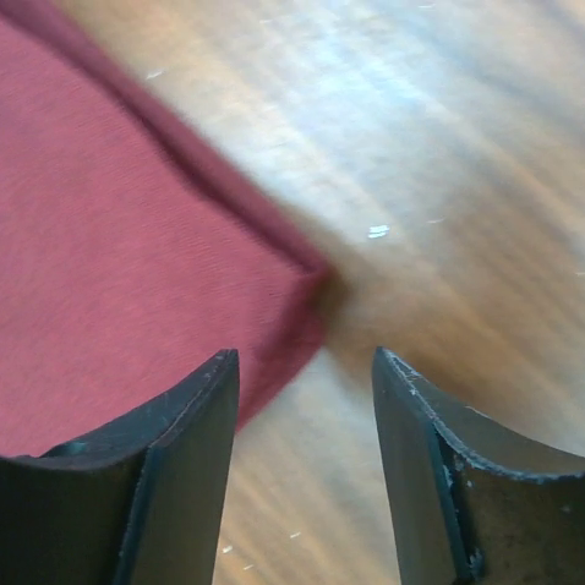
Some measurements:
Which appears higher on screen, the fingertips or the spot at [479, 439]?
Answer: The fingertips.
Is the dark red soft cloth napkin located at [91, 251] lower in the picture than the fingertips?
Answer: No.
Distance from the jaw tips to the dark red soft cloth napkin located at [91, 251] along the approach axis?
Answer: 3.0 in.
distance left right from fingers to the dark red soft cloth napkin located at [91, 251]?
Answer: Left: 3.9 in.
